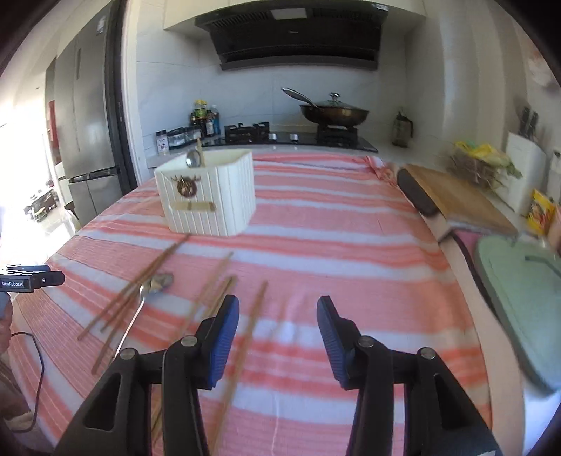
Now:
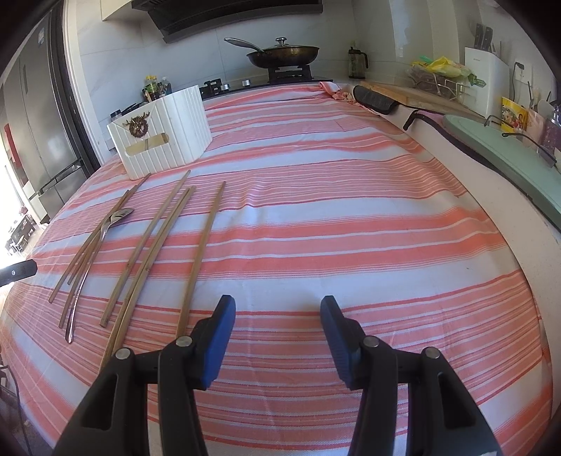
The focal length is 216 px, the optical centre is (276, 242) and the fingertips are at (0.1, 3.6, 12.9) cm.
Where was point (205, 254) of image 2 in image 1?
[245, 360]
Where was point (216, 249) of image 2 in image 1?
[255, 358]
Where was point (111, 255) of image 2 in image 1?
[150, 325]
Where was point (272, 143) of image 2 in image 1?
[315, 236]
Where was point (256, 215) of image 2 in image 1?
[293, 333]
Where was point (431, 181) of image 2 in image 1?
[445, 312]
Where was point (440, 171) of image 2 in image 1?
[456, 299]
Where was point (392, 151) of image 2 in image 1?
[421, 271]
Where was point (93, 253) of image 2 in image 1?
[130, 312]
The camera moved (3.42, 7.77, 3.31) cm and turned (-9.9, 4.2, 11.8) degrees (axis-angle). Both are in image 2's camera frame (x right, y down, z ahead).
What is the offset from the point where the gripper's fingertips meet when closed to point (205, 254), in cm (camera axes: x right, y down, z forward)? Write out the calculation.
In image 1: (245, 360)
Lens distortion: too large to triangulate
Depth by eye: about 16.9 cm
Right of the camera: about -5.8 cm
Down from the camera: about 1.0 cm
From the fingertips = (right, down, depth) - fingertips = (-5.8, 1.0, 16.9) - (0.1, 3.6, 12.9) = (-5.9, -2.6, 4.0) cm
Between the fingers? no
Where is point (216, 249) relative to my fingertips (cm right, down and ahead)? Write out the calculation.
In image 1: (255, 358)
Lens distortion: too large to triangulate
Depth by eye: about 17.0 cm
Right of the camera = (x - centre x) * depth / focal length = (216 - 276) * 17.0 / 216 = -4.7 cm
Down from the camera = (y - centre y) * depth / focal length = (249 - 242) * 17.0 / 216 = 0.6 cm
From the fingertips = (right, down, depth) - fingertips = (-4.7, 0.6, 17.0) - (0.1, 3.6, 12.9) = (-4.8, -3.0, 4.1) cm
Between the fingers? no
